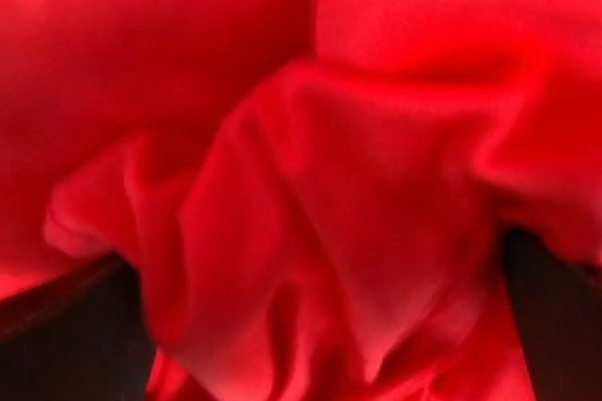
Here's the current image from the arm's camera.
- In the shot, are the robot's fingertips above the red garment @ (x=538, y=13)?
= no
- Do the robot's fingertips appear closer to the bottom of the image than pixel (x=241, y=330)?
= no
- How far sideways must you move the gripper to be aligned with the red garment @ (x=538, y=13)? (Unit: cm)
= 4 right
